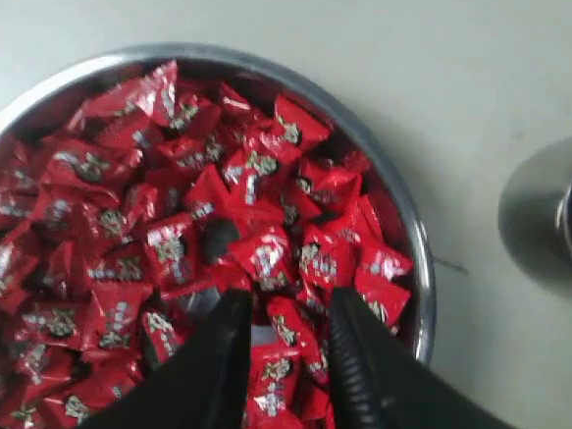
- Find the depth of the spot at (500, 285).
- approximately 235 millimetres
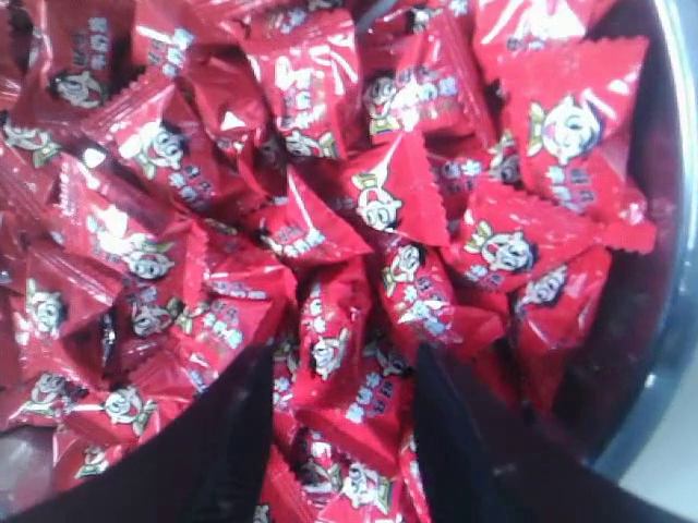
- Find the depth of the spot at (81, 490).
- approximately 65 millimetres
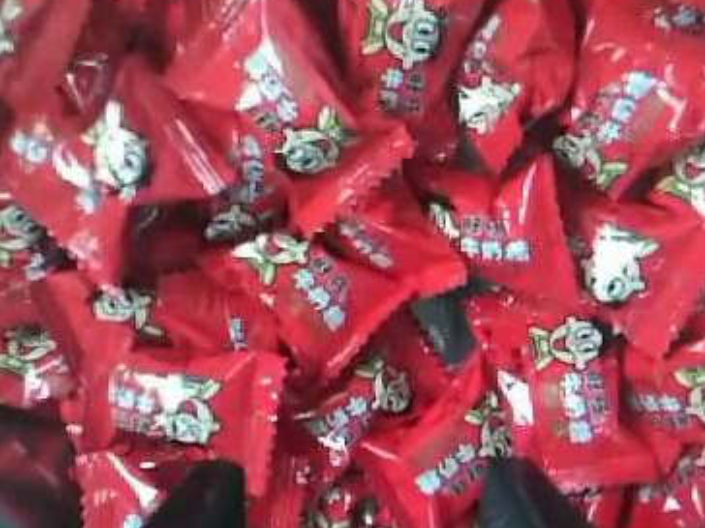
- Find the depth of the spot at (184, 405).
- approximately 185 millimetres
